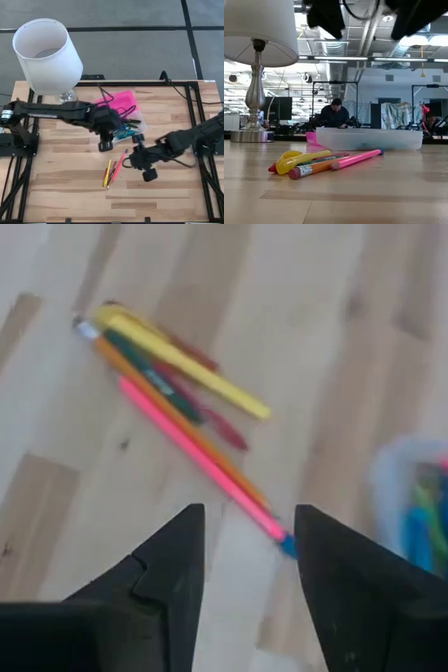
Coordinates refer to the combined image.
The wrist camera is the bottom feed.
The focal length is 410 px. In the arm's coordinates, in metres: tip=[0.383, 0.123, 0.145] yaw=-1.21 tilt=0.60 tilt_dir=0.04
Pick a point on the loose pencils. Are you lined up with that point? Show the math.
Loose pencils: pixel (174, 411)
Going straight down, the gripper lands at: (178, 529)
Error right in the image ≈ -0.005 m
Error up in the image ≈ 0.077 m
Image right, in the arm's axes = (cos(yaw), sin(yaw)) = (cos(-1.21), sin(-1.21)) = (0.353, -0.936)
Image up, in the arm's axes = (-sin(yaw), cos(yaw)) = (0.936, 0.353)
Move = error right × image right + error up × image up = -0.005 × (0.353, -0.936) + 0.077 × (0.936, 0.353) = (0.070, 0.032) m
New position = tip + move = (0.383, 0.123) + (0.070, 0.032) = (0.453, 0.155) m
Distance to move = √(0.070² + 0.032²) = 0.077 m
Lined up (within 0.02 m)? 0.077 ≥ 0.02, so no
